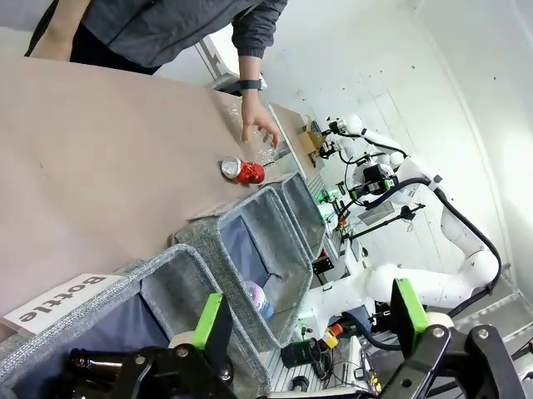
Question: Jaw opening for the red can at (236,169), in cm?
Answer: 4.6 centimetres

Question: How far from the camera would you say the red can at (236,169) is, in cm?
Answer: 66.5 centimetres

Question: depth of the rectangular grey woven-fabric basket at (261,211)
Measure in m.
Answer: 0.669 metres

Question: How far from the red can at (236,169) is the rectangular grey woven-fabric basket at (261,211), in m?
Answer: 0.110 metres

